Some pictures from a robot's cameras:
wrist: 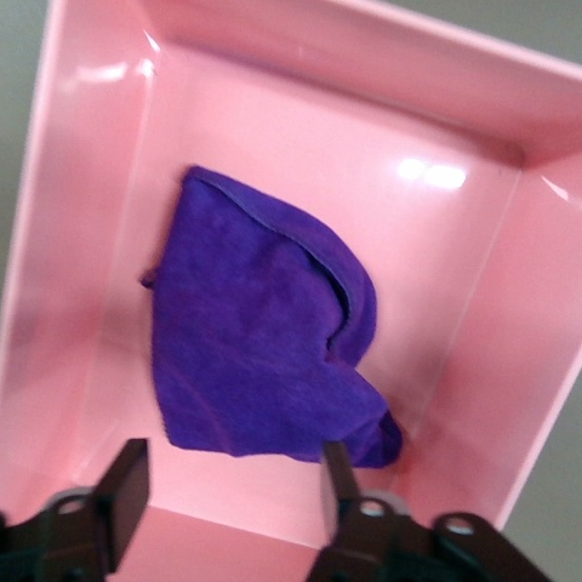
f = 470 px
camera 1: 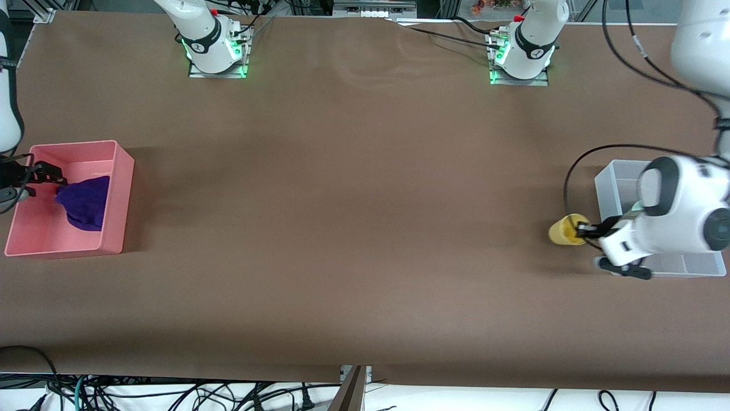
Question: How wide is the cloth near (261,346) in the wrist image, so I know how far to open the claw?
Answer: It's about 13.4 cm across.

